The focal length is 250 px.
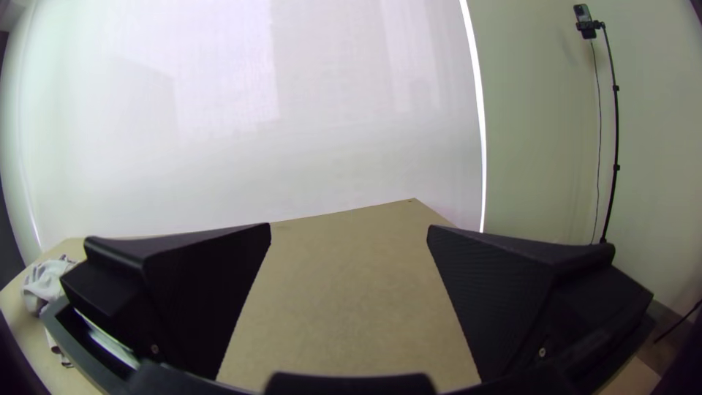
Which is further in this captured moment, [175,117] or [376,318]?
[175,117]

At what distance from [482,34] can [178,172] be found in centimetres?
94.7

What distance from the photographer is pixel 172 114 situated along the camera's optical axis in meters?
0.487

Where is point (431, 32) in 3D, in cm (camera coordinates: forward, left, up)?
(59.3, -22.3, 36.9)

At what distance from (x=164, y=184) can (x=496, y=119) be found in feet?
3.142

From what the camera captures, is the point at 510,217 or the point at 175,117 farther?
the point at 510,217

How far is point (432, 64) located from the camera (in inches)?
23.84

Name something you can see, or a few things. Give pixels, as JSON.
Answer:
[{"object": "shirt", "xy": [45, 284]}]

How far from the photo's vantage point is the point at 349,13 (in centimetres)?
54.3

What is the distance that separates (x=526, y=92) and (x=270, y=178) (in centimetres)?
87.0

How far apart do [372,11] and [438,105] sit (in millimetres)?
303

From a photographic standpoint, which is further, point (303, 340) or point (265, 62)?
point (265, 62)

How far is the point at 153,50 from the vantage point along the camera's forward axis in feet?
1.464

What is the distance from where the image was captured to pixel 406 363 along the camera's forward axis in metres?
0.169

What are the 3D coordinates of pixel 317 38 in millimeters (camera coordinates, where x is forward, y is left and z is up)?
(537, 76, 304)

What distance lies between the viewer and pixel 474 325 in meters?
0.064

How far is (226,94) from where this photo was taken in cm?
51.2

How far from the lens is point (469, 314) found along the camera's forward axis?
68 millimetres
